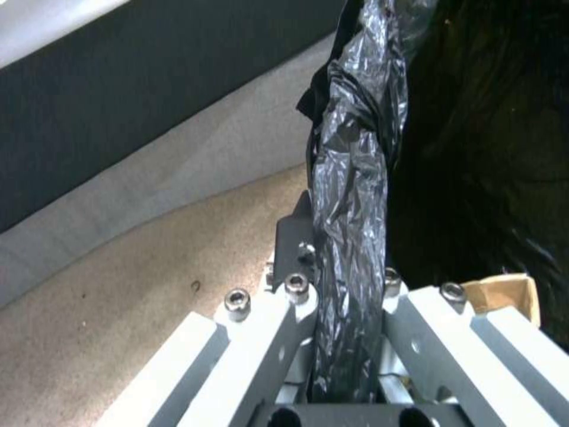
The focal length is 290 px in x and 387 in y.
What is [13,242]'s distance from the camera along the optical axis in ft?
1.494

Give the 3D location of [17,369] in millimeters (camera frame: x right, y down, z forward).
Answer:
(-444, 193, 471)

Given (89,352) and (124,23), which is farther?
(89,352)

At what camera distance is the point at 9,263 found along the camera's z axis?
47.7 cm

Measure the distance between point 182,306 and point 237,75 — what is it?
0.278 metres

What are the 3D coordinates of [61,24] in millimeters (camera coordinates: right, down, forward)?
(-197, -128, 251)

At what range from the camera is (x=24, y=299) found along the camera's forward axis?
53.4cm

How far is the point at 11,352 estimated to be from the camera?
1.605 feet

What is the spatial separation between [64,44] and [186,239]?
295 millimetres

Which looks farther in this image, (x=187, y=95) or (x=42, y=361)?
(x=42, y=361)

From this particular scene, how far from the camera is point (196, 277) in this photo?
47.4cm

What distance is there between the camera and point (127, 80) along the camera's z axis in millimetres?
312

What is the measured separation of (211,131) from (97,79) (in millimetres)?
167

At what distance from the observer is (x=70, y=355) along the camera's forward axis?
462mm

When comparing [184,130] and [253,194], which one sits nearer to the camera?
[184,130]

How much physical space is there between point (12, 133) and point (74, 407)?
1.025 feet

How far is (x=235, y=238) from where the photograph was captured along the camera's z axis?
0.494 meters
